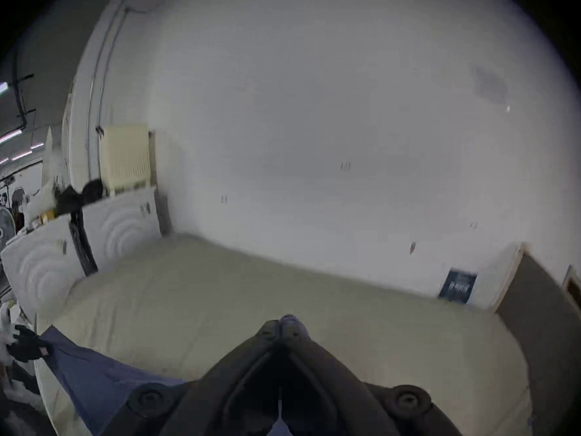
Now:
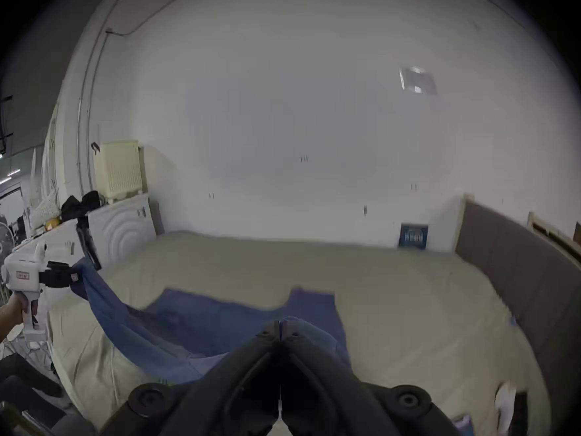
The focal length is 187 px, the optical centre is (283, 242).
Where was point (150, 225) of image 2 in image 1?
[155, 223]
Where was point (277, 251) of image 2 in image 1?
[295, 288]
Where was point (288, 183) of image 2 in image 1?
[320, 198]
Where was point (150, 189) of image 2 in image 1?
[158, 181]
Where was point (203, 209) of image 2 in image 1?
[214, 213]
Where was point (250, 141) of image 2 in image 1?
[276, 137]
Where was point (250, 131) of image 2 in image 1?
[277, 124]
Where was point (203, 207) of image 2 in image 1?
[214, 211]
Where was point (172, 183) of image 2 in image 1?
[182, 177]
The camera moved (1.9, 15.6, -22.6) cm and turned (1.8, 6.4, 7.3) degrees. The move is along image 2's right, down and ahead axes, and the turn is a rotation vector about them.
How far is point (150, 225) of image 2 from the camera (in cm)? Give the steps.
Same point in image 1: (155, 223)
Lens distortion: too large to triangulate
Depth by eye ≈ 129.2 cm
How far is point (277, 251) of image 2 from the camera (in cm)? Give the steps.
Same point in image 1: (295, 288)
Lens distortion: small
Corrected for the turn = (295, 288) rotated by (-1.8, -6.4, -7.3) degrees = (280, 294)
Disparity in y = 294 − 251 = 43 px
Pixels from centre = 294 − 242 = 52 px
Depth = (focal length × move down − pixels from centre × move ahead) / disparity = (187 × 15.6 − 52 × (-22.6)) / 43 = (2917.2 − (-1175.2)) / 43 = 4092.4 / 43 = 95.2 cm
